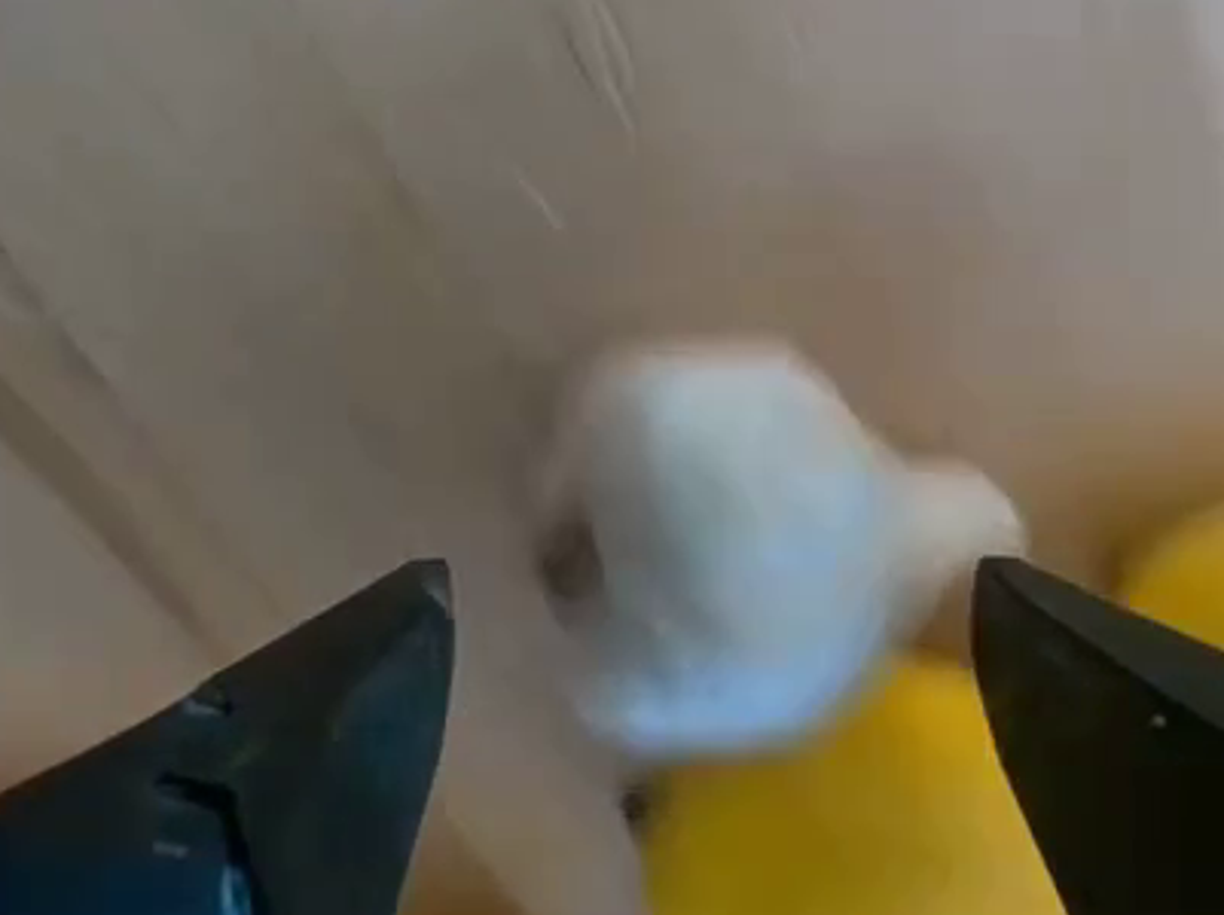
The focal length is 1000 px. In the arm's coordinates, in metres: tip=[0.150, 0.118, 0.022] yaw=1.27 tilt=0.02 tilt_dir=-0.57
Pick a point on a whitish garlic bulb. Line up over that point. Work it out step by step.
Whitish garlic bulb: pixel (731, 547)
Spot straight below the gripper: (736, 600)
Error right in the image ~ -0.001 m
Error up in the image ~ 0.010 m
Image right, in the arm's axes = (cos(yaw), sin(yaw)) = (cos(1.27), sin(1.27)) = (0.296, 0.955)
Image up, in the arm's axes = (-sin(yaw), cos(yaw)) = (-0.955, 0.296)
Move = error right * image right + error up * image up = -0.001 * (0.296, 0.955) + 0.010 * (-0.955, 0.296) = (-0.010, 0.002) m
Goal = tip + move = (0.150, 0.118) + (-0.010, 0.002) = (0.140, 0.120) m
Length of the move = sqrt((-0.010)**2 + 0.002**2) = 0.010 m
Lined up already (within 0.02 m)? 0.010 < 0.02, so yes
